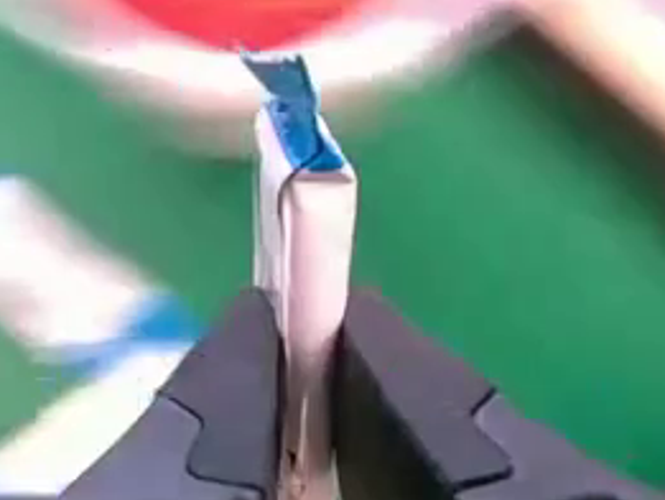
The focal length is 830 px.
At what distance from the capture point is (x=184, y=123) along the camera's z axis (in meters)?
0.301

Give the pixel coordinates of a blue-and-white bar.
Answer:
[299, 235]

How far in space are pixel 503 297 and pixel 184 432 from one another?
0.241 metres

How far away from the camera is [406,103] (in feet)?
1.020

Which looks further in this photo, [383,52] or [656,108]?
[656,108]

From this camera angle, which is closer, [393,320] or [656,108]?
[393,320]

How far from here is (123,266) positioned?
0.288m

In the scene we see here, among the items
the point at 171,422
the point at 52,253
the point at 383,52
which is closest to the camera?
the point at 171,422

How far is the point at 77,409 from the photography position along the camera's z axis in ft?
0.908

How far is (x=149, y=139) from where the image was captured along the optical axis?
30.3 centimetres

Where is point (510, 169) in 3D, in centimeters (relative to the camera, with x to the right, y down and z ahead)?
(6.3, -3.0, 30.7)

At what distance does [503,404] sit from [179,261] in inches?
8.97

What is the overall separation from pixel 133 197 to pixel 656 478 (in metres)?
0.199

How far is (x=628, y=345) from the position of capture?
29.5 centimetres

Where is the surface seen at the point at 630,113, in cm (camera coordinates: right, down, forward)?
(10.4, -4.9, 30.3)

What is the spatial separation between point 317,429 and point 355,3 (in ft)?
0.479

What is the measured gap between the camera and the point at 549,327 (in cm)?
29.6

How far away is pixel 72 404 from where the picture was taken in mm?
278
